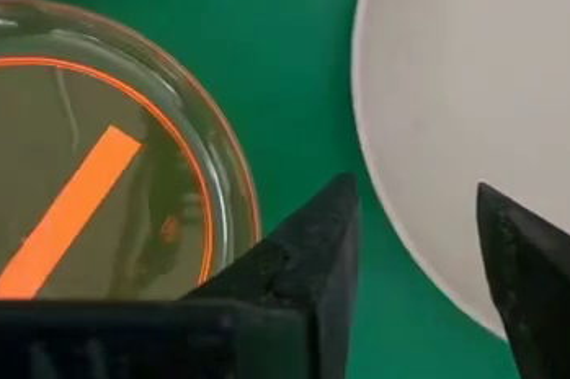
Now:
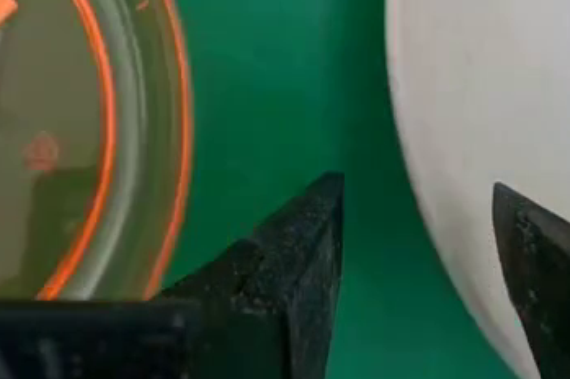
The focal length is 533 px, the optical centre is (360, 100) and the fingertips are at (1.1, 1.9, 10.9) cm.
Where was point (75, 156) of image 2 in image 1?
[191, 227]
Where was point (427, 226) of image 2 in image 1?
[403, 243]
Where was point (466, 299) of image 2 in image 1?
[454, 301]
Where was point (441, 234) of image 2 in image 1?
[415, 250]
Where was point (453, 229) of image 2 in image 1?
[423, 245]
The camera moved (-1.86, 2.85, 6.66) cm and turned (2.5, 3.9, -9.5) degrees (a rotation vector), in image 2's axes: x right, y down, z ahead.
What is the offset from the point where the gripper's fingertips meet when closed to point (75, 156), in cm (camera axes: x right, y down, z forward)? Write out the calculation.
Same point in image 1: (191, 227)
Lens distortion: small
With the camera's turn undone = (191, 227) rotated by (-2.5, -3.9, 9.5) degrees = (127, 221)
Disparity in y = 221 − 156 = 65 px
Pixels from centre = 221 − 100 = 121 px
Depth = (focal length × move down − pixels from centre × move ahead) / disparity = (533 × 2.85 − 121 × 6.66) / 65 = (1519.05 − 805.86) / 65 = 713.19 / 65 = 11.0 cm
Right of the camera = (x − centre x) × depth / focal length = (75 − 360) × 11.0 / 533 = -5.9 cm
Down from the camera = (y − centre y) × depth / focal length = (156 − 100) × 11.0 / 533 = 1.2 cm
From the fingertips = (right, down, depth) − fingertips = (-5.9, 1.2, 11.0) − (1.1, 1.9, 10.9) = (-7.0, -0.7, 0.1) cm
Would the fingertips close on that exact spot? no
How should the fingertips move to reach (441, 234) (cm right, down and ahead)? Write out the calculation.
Same point in image 1: (415, 250)
Lens distortion: small
With the camera's turn undone = (415, 250) rotated by (-2.5, -3.9, 9.5) degrees = (352, 279)
Disparity in x = 352 − 441 = -89 px
Pixels from centre = 352 − 360 = -8 px
Depth = (focal length × move right − pixels from centre × move ahead) / disparity = (533 × (-1.86) − (-8) × 6.66) / (-89) = (-991.38 − (-53.28)) / (-89) = -938.1 / (-89) = 10.5 cm
Right of the camera = (x − centre x) × depth / focal length = (441 − 360) × 10.5 / 533 = 1.6 cm
Down from the camera = (y − centre y) × depth / focal length = (234 − 100) × 10.5 / 533 = 2.6 cm
From the fingertips = (right, down, depth) − fingertips = (1.6, 2.6, 10.5) − (1.1, 1.9, 10.9) = (0.5, 0.7, -0.4) cm
Would the fingertips close on that exact spot? yes
